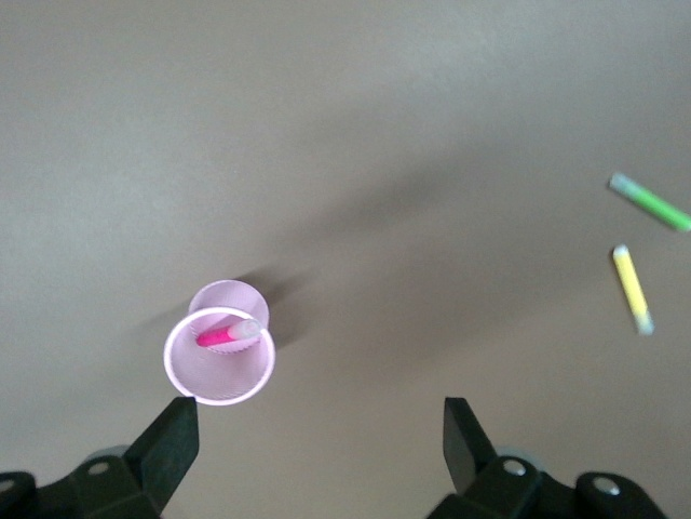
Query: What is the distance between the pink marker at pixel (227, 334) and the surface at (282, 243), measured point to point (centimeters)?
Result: 11.4 cm
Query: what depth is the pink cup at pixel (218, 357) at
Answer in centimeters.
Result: 44.0 cm
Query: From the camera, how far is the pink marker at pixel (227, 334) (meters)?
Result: 0.376 m
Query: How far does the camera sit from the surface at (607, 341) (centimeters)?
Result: 55.4 cm
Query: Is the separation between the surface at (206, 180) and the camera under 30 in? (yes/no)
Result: yes
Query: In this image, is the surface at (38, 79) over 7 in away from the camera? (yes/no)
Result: yes
